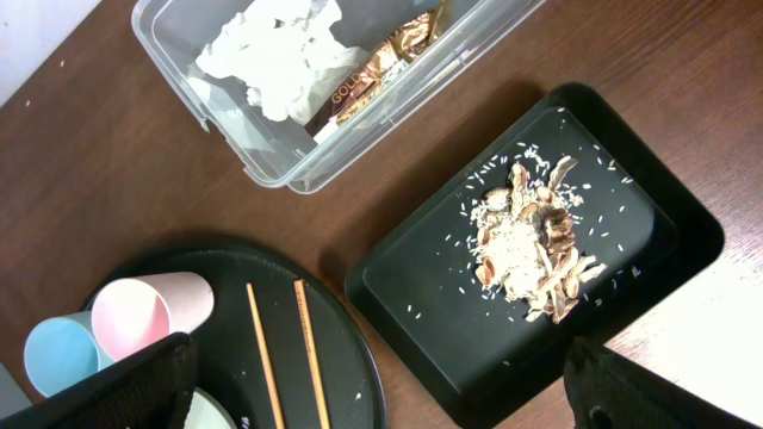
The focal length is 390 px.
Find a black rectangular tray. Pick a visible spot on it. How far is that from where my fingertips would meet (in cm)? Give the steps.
Where the fingertips would meet: pixel (377, 355), depth ≈ 9.5 cm
Black rectangular tray: pixel (483, 358), depth ≈ 36.9 cm
Ahead = object depth - fingertip depth = 36.9 - 9.5 = 27.4 cm
Right of the fingertips ≈ 10.1 cm
Down from the fingertips ≈ 10.4 cm
Total distance = sqrt(ahead^2 + right^2 + down^2) = sqrt(27.4^2 + 10.1^2 + 10.4^2) = 31.0 cm
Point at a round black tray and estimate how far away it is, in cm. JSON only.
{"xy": [231, 262], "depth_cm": 40.0}
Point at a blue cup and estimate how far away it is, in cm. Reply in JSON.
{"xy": [64, 356], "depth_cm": 37.1}
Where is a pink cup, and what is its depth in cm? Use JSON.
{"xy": [149, 305], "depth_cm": 35.2}
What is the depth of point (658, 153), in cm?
34.2
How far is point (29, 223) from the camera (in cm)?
44.7
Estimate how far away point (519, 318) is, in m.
0.362
